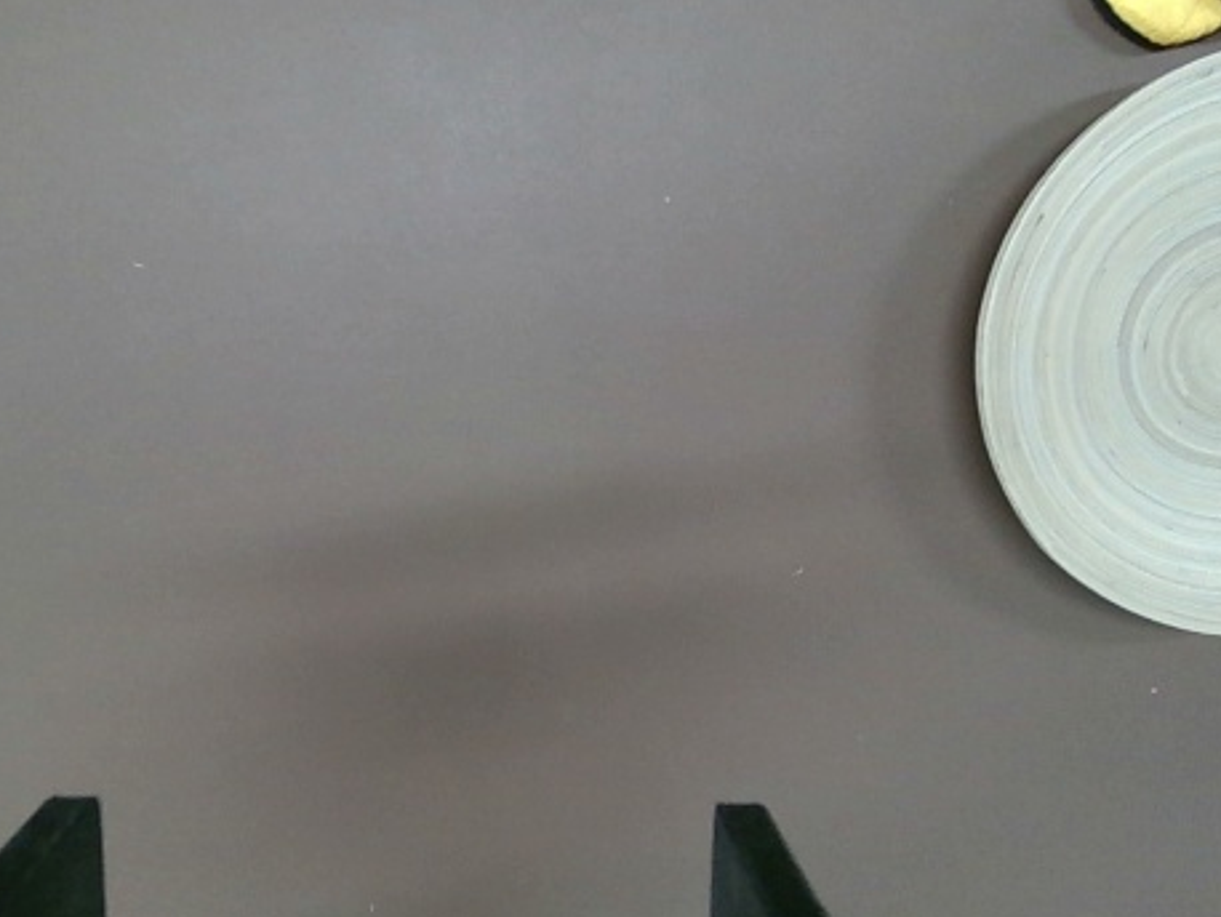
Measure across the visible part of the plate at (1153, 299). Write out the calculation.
Physical size ≈ 27.1 cm
Opposite edges: (1149, 86), (1149, 617)
Size in pixels = 617 − 86 = 531 px
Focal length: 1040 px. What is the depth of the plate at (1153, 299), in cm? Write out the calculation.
Distance from the camera = focal length × physical size / size in pixels = 1040 × 27.1 / 531 = 53.1 cm
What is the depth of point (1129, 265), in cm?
52.0
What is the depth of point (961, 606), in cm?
56.4
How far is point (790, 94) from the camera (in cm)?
52.6
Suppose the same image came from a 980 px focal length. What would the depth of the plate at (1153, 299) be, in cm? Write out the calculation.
Distance from the camera = focal length × physical size / size in pixels = 980 × 27.1 / 531 = 50.0 cm
